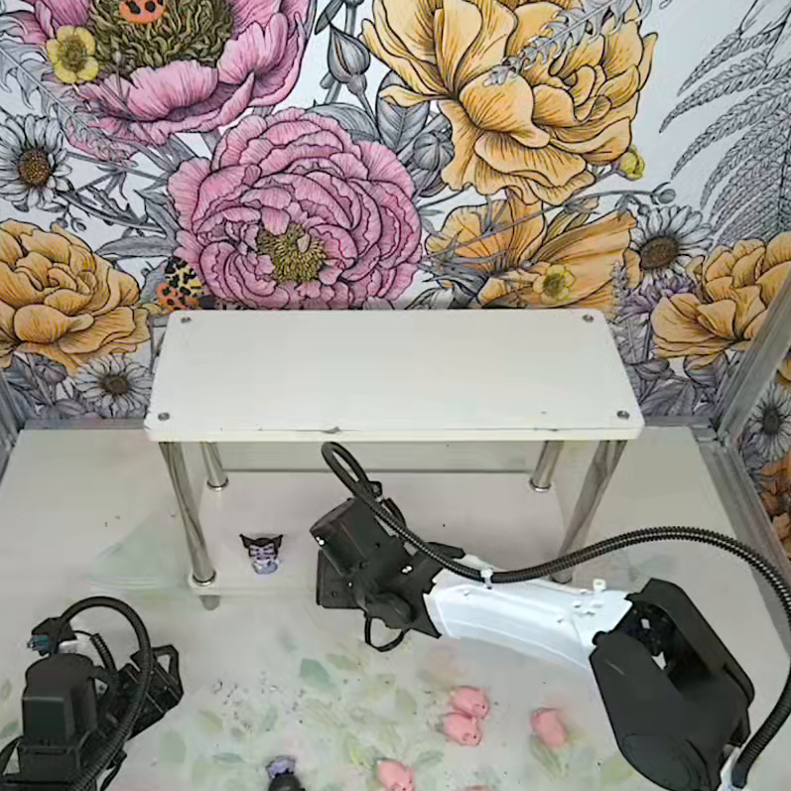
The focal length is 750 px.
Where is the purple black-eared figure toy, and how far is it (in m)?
(263, 555), 0.930 m
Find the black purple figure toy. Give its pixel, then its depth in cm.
(284, 789), 83.8 cm
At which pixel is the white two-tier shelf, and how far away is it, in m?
(214, 381), 0.796 m
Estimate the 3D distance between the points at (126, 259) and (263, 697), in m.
0.614
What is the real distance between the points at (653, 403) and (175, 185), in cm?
83.3
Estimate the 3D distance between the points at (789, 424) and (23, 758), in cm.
110.5
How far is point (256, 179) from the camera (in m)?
0.955
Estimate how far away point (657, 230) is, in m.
1.017
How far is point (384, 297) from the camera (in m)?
1.092
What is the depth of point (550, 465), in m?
1.038
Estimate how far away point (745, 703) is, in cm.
55.1
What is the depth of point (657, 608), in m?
0.543
